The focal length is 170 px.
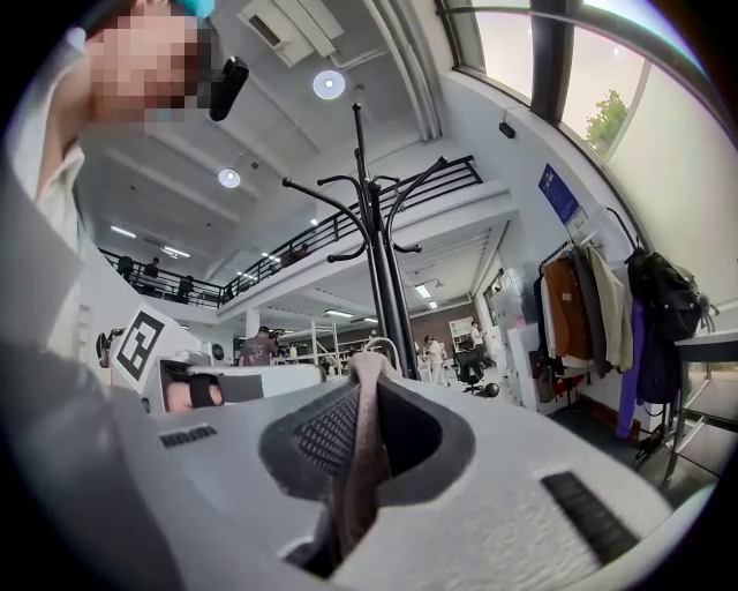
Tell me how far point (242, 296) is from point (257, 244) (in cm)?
215.7

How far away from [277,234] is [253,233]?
2.464 feet

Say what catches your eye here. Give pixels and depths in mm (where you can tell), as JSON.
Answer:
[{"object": "cap", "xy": [356, 463]}, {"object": "rack", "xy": [376, 230], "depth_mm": 340}]

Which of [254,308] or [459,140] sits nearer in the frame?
[459,140]

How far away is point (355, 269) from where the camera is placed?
104.75 inches

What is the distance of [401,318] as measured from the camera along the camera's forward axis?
0.300 m

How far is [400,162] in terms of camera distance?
114.98 inches

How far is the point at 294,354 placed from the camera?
2858 mm

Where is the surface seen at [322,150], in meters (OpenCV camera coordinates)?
(-1.216, -3.534, 3.680)

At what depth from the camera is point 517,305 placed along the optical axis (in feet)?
5.180

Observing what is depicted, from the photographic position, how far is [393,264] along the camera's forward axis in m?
0.336

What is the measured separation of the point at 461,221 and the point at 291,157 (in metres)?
4.527

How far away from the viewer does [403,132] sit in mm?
2946

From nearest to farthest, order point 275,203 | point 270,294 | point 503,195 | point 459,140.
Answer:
point 503,195, point 459,140, point 270,294, point 275,203

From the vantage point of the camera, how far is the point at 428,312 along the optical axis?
213.25 inches

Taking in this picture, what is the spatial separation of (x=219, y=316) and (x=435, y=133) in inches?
294.88

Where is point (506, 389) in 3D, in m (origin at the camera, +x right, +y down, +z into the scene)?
(2.620, 1.916, 2.584)

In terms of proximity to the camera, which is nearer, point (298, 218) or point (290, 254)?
point (290, 254)
